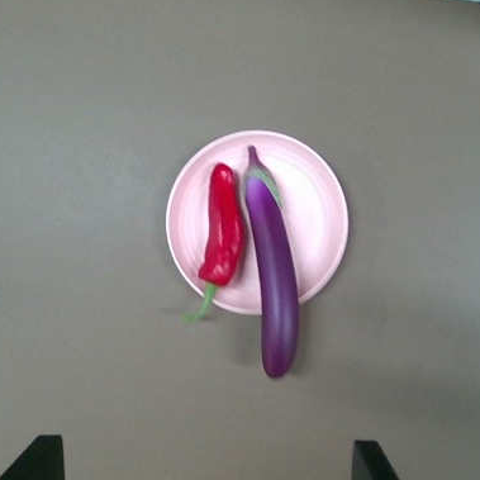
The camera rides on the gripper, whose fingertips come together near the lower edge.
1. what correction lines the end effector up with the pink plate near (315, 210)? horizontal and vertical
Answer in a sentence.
In the wrist camera view, aligning the jaws with the pink plate takes a move of 0.094 meters to the right and 0.108 meters up.
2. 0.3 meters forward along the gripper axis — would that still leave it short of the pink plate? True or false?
True
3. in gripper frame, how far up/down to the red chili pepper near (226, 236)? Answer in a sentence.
The TCP, moving up or down in the tool frame to center on the red chili pepper near (226, 236), needs to go 0.080 meters up.
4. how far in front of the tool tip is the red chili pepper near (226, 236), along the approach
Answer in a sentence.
Measured along the approach axis, the fingertips are short of the red chili pepper near (226, 236) by 0.371 meters.
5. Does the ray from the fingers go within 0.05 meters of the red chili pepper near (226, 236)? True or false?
False
